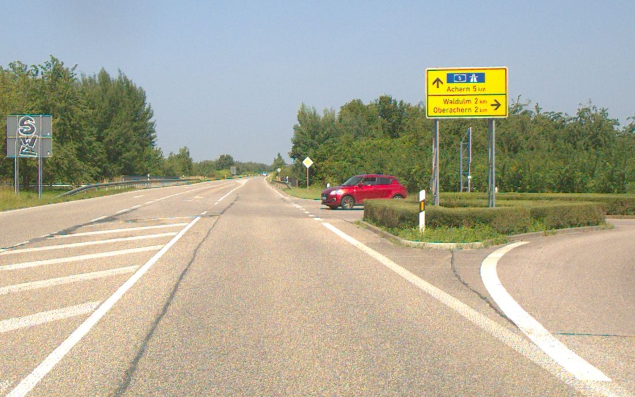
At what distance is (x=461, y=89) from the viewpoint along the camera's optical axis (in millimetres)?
25426

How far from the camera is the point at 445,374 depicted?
7245mm

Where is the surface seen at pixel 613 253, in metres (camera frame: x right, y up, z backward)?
(6.04, -1.06, -19.32)

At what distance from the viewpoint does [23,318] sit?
9474 mm

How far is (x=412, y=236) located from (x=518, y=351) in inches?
496

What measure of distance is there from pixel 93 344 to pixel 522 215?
1686 cm

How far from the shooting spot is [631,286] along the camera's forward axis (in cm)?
1347

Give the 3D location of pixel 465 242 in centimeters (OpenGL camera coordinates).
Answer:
(314, -88, -1986)

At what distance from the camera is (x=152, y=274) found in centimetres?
1385

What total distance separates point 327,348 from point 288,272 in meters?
6.26

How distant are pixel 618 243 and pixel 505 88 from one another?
548 cm

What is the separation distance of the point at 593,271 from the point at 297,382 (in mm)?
9807

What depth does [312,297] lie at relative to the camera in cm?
1151

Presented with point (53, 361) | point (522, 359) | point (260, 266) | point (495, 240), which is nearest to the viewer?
point (53, 361)

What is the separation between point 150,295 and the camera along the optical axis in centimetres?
1153

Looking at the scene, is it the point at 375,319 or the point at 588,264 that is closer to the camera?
the point at 375,319

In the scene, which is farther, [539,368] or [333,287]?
[333,287]

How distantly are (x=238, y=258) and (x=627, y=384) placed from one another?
33.8 ft

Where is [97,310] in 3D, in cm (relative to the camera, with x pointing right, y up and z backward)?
(-247, -120, -1021)

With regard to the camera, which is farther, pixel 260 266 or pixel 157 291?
pixel 260 266

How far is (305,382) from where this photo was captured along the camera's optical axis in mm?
6835

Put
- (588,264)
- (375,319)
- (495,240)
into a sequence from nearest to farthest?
1. (375,319)
2. (588,264)
3. (495,240)

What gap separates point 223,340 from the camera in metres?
8.46
